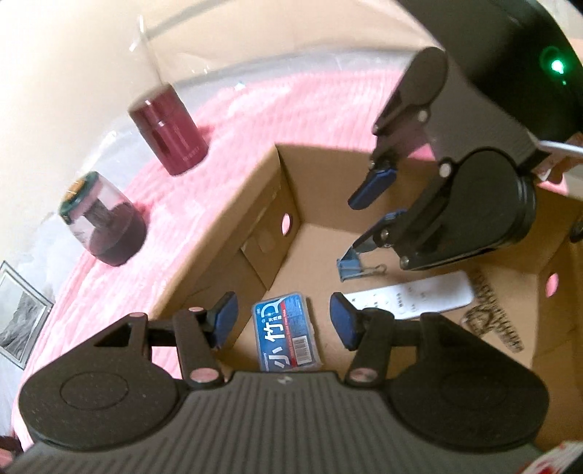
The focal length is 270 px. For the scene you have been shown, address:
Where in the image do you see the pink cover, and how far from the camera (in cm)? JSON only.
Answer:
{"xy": [254, 109], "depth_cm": 61.8}

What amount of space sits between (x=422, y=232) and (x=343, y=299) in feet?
0.188

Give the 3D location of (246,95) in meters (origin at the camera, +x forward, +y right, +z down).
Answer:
(0.693, -0.106, -0.379)

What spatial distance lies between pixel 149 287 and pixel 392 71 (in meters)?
0.701

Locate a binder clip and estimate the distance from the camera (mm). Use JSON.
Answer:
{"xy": [359, 264], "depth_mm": 268}

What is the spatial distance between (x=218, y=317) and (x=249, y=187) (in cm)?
15.3

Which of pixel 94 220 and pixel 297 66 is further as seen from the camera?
pixel 297 66

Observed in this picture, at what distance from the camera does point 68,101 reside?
0.786m

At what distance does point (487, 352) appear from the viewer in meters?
0.057

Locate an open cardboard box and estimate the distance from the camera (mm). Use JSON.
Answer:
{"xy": [226, 222], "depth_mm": 226}

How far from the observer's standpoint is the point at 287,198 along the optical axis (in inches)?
12.31

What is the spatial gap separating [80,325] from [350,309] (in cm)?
48.6

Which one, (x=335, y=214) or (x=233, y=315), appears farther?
(x=335, y=214)

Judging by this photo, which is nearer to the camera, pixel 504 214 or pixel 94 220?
pixel 504 214

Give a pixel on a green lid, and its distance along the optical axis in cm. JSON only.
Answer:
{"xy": [87, 187], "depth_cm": 35.9}

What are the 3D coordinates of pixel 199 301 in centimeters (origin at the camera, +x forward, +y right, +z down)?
(21.4, -7.1, 5.8)

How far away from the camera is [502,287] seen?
0.713 ft

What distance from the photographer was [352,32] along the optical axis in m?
0.698

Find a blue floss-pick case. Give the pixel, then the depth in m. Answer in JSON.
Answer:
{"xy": [287, 334], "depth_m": 0.239}

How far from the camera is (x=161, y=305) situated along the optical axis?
7.12 inches

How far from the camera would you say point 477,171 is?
9.5 centimetres

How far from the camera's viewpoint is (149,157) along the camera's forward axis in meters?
0.680

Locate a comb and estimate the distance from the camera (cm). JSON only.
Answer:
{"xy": [495, 321], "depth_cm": 20.2}
